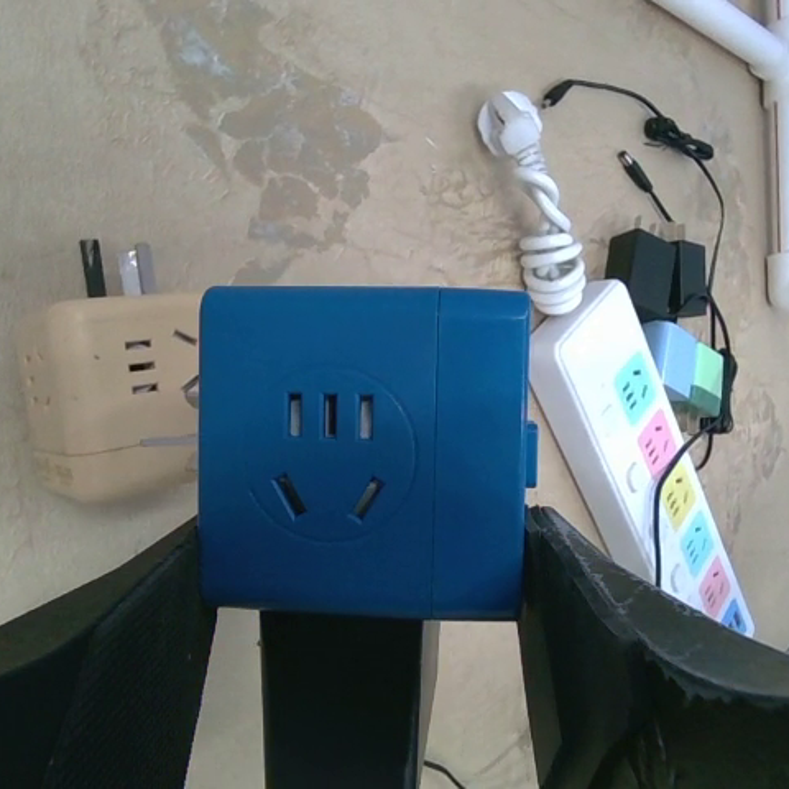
Say the depth of the blue cube socket adapter. Answer in a sentence.
The depth is 12.0 cm.
Before I pick it up, is the blue cube socket adapter wider than 4 cm? Reply YES or NO.
YES.
